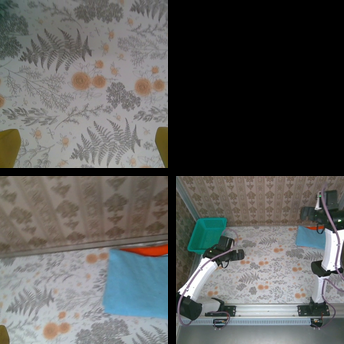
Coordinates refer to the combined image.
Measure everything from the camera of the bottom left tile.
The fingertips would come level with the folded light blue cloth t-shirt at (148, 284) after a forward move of 364 millimetres.
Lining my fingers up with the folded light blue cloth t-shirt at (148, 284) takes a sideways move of 167 millimetres to the right.
